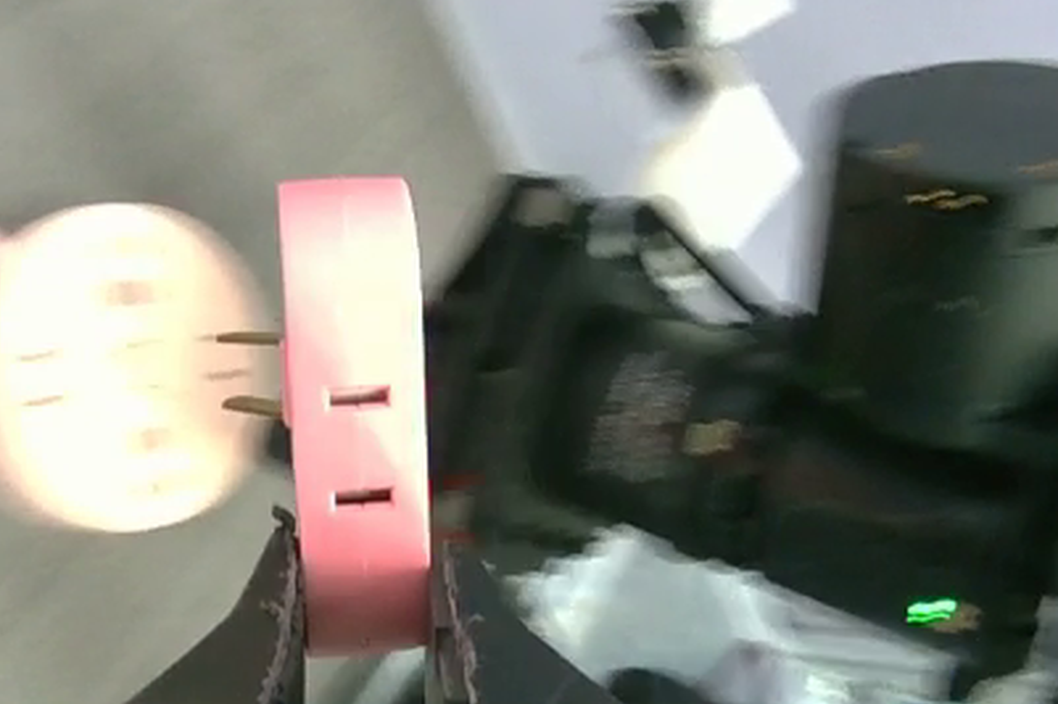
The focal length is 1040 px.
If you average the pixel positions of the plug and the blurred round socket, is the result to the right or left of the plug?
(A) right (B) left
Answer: (B)
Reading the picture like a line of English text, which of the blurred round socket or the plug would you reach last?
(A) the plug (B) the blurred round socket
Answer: (A)
